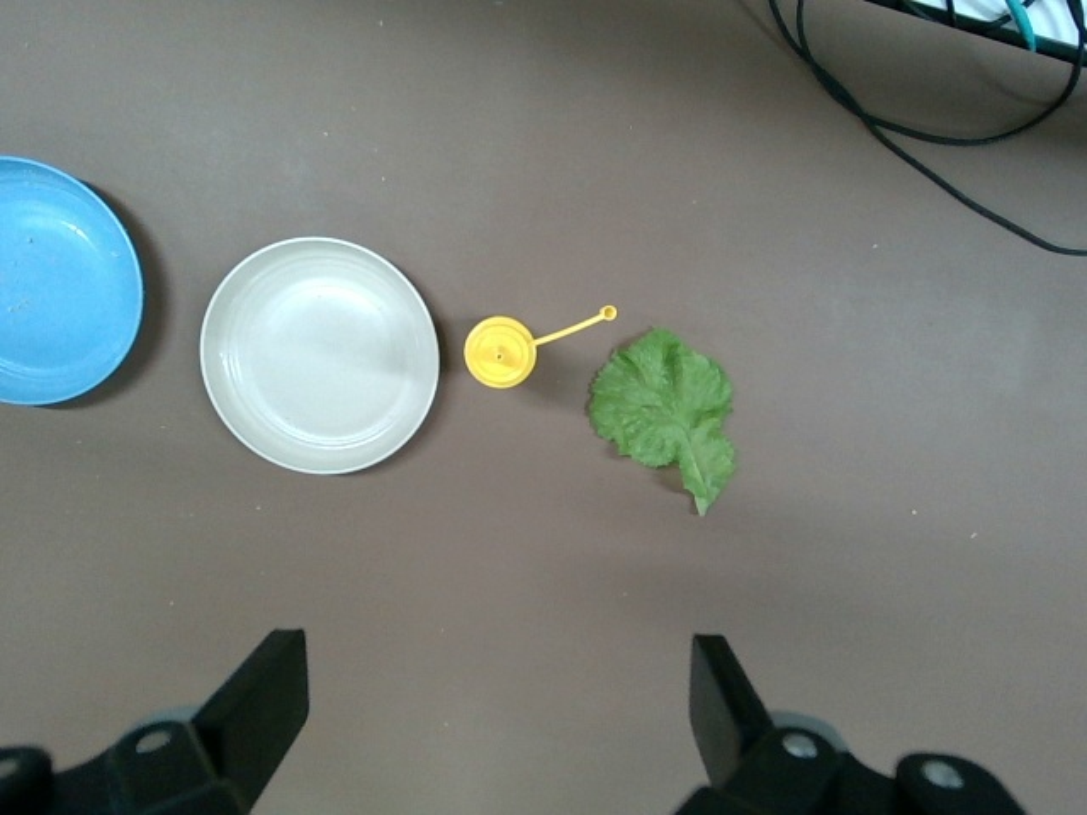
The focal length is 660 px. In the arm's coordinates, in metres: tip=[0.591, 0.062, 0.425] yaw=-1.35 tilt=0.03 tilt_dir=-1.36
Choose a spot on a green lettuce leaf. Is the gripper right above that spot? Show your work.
Green lettuce leaf: pixel (663, 398)
Spot straight below the gripper: (515, 422)
Gap right in the image ≈ 0.131 m
Gap up in the image ≈ 0.021 m
Image right, in the arm's axes = (cos(yaw), sin(yaw)) = (cos(-1.35), sin(-1.35)) = (0.219, -0.976)
Image up, in the arm's axes = (-sin(yaw), cos(yaw)) = (0.976, 0.219)
Move = gap right * image right + gap up * image up = 0.131 * (0.219, -0.976) + 0.021 * (0.976, 0.219) = (0.049, -0.123) m
Target = tip + move = (0.591, 0.062) + (0.049, -0.123) = (0.640, -0.061) m
Length of the move = sqrt(0.049^2 + (-0.123)^2) = 0.132 m
Lined up (within 0.02 m)? 0.132 >= 0.02, so no
